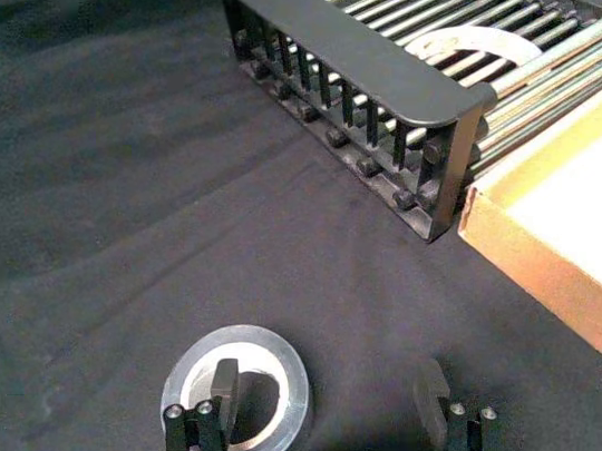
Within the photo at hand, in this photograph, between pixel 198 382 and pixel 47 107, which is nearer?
pixel 198 382

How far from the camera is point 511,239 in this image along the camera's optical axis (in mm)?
197

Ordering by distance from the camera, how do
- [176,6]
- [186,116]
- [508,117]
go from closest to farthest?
[508,117] < [186,116] < [176,6]

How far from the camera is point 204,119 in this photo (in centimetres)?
31.8

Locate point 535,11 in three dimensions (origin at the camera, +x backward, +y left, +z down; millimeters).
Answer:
(-333, -179, -163)

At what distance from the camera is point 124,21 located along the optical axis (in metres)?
0.427

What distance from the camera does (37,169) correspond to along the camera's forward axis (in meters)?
0.310

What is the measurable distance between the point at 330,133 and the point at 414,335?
0.438 ft

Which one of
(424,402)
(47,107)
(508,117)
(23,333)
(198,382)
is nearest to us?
(424,402)

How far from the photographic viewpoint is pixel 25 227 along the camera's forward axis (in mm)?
277

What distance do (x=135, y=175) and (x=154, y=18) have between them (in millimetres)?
210

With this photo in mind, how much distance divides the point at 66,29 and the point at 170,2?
0.103 m

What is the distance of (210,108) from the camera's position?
0.325 meters

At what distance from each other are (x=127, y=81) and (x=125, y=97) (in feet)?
0.073

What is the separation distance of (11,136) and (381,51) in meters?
0.294

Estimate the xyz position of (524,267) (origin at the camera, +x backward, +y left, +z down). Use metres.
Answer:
(-0.199, -0.104, 0.020)

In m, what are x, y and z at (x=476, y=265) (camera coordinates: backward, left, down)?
(-0.217, -0.088, 0.020)

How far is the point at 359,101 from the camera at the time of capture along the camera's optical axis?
0.921ft

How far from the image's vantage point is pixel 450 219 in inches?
8.84

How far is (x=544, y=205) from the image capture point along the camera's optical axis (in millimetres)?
232

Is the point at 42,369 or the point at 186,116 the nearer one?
the point at 42,369

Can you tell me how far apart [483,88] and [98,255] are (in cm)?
21.9
